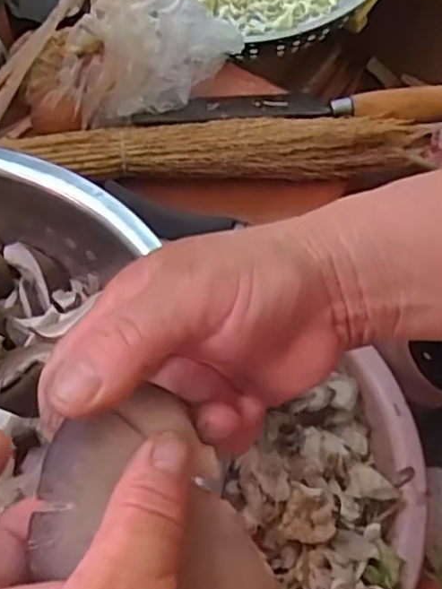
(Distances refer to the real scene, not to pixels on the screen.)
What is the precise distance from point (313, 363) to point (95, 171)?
33.0 cm

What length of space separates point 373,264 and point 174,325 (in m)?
0.08

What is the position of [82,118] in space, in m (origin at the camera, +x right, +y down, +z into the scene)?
(-0.118, -0.150, 0.561)

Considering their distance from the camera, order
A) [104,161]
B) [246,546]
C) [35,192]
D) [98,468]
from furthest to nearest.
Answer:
[104,161] > [35,192] > [246,546] > [98,468]

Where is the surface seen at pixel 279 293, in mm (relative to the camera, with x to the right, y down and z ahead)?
(20, -1, 233)

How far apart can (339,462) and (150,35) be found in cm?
38.5

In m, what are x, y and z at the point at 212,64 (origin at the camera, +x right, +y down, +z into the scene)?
(-0.008, -0.211, 0.605)

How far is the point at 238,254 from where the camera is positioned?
0.23 metres

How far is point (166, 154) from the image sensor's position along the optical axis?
0.54 meters

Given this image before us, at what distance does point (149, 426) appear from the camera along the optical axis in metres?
0.23

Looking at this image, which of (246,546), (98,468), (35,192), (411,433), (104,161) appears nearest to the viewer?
(98,468)

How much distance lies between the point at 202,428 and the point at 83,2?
0.50m

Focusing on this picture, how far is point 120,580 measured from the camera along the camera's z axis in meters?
0.18

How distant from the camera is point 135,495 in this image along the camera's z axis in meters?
0.20

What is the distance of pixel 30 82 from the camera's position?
0.57 meters

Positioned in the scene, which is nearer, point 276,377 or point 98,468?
point 98,468

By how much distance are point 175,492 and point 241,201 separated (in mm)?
408

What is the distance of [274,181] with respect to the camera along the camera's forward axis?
0.58m

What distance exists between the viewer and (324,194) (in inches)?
23.34

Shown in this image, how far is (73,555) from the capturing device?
208 millimetres

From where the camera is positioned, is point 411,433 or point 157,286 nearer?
point 157,286

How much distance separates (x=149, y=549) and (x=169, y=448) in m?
0.04
